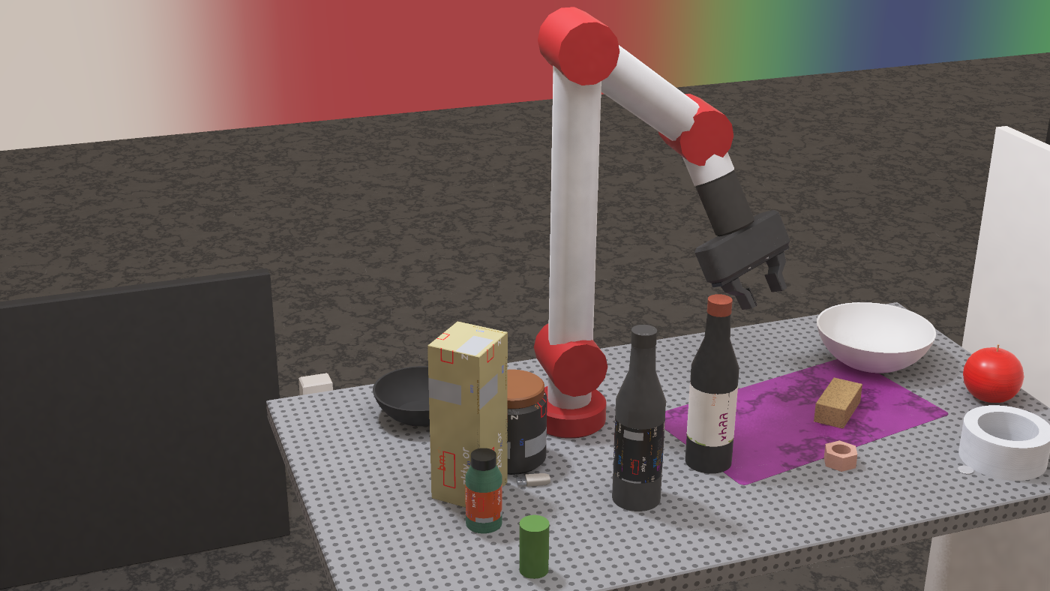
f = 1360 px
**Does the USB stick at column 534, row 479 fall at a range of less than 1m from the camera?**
no

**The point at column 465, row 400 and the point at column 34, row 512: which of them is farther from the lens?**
The point at column 34, row 512, I'd say.

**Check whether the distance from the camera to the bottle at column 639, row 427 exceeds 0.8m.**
yes

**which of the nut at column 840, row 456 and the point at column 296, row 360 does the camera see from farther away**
The more distant is the point at column 296, row 360.

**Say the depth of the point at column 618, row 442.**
Somewhere near 1.63m.

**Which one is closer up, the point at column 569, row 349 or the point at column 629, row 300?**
The point at column 569, row 349, I think.

